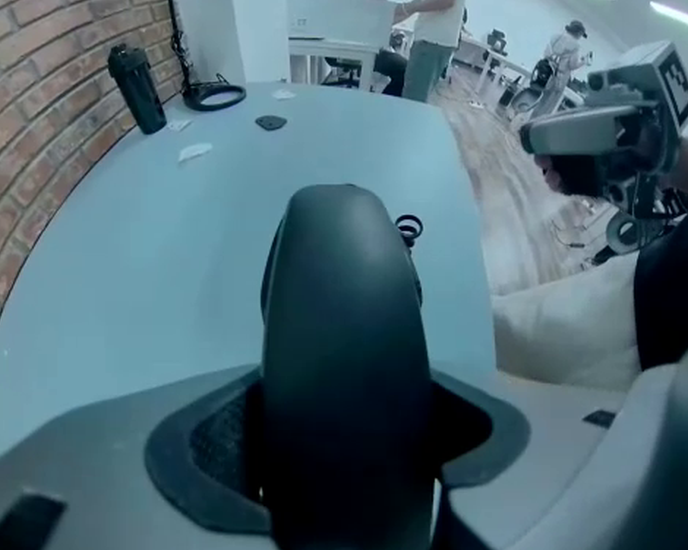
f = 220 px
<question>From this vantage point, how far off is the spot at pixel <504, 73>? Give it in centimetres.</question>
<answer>285.8</answer>
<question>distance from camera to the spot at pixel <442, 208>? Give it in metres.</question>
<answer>0.314</answer>
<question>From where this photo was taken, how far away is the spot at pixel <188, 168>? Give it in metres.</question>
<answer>0.302</answer>
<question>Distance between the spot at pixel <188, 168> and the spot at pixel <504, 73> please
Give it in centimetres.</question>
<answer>586.0</answer>
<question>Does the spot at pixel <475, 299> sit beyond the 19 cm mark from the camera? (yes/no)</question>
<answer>yes</answer>
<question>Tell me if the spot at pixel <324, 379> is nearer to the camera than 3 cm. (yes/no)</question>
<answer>no</answer>
